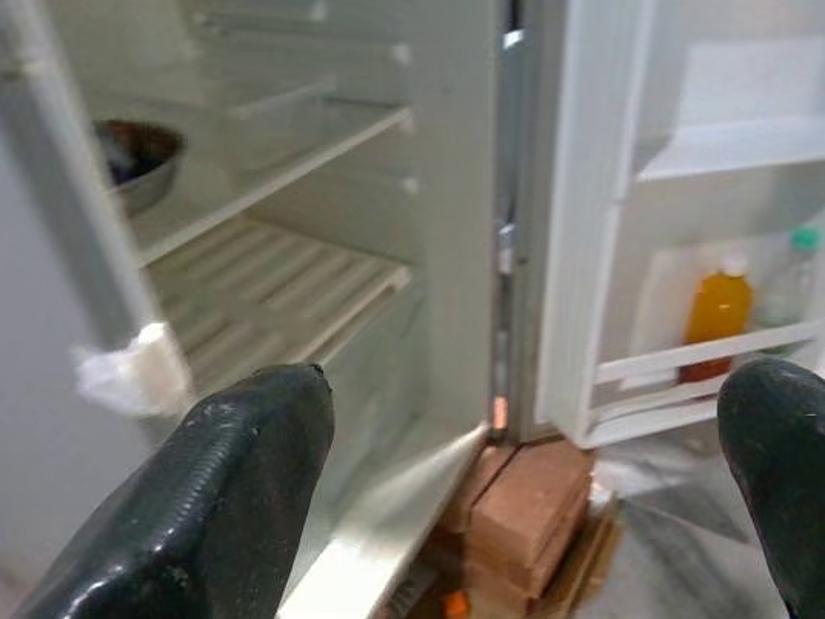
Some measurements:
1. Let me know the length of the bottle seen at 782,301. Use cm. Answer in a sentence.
The true length of the bottle seen at 782,301, not its pixel size, is 12.6cm.
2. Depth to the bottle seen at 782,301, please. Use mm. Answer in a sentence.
The depth of the bottle seen at 782,301 is 789mm.
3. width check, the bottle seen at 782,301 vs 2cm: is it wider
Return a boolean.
True
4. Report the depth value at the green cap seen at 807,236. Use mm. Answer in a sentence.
Along the camera's viewing axis, the green cap seen at 807,236 is 731mm out.
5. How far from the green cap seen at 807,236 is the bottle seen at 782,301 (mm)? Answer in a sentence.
The segment joining the bottle seen at 782,301 and the green cap seen at 807,236 has a length of 91mm.
